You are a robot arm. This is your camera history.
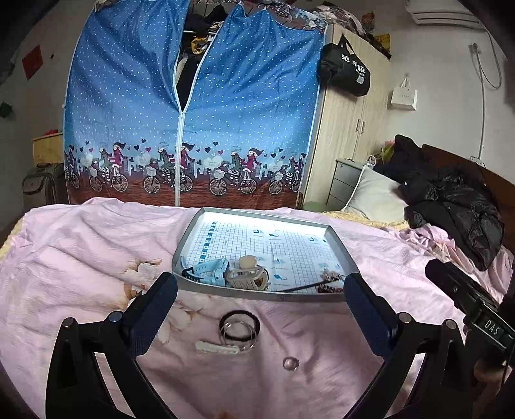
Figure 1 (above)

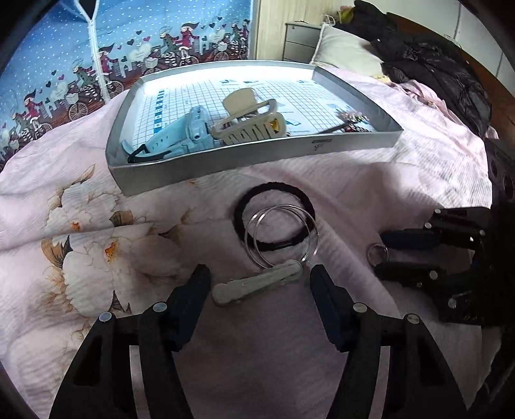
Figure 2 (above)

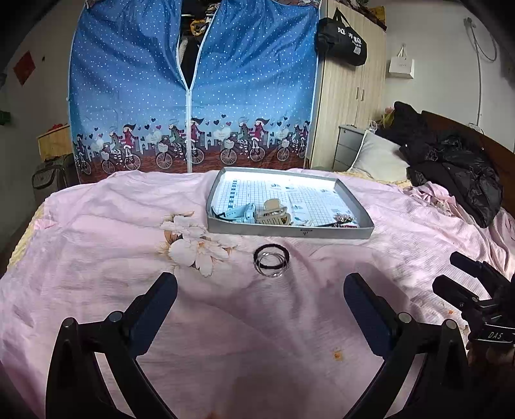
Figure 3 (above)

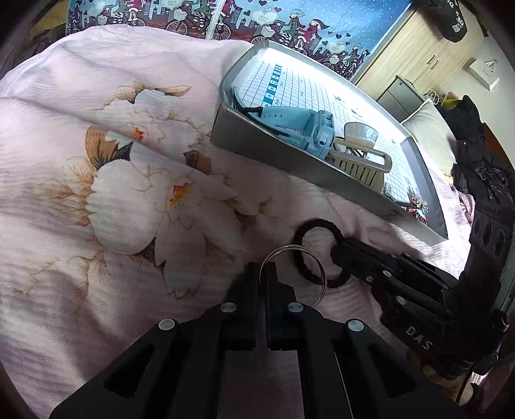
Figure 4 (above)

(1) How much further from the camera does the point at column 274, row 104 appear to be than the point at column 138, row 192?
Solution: about 3.8 inches
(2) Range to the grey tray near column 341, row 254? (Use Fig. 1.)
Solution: about 17.3 inches
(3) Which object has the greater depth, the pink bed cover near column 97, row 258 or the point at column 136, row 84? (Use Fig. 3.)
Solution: the point at column 136, row 84
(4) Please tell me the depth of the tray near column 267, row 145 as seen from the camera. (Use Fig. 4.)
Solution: about 5.0 inches
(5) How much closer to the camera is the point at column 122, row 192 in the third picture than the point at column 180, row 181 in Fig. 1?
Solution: 23.1 inches
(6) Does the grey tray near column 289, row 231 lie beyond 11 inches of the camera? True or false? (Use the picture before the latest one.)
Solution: true
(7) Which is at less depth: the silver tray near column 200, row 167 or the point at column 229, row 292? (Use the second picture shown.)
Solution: the point at column 229, row 292
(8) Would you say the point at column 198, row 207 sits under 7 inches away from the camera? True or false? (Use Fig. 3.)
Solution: false
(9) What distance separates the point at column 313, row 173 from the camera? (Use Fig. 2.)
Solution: about 6.8 inches
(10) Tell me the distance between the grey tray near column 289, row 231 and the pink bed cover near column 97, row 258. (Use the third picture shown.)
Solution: about 13.5 inches
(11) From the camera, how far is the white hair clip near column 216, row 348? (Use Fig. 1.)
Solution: about 8.5 inches
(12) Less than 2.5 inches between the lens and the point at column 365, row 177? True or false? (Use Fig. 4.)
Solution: false
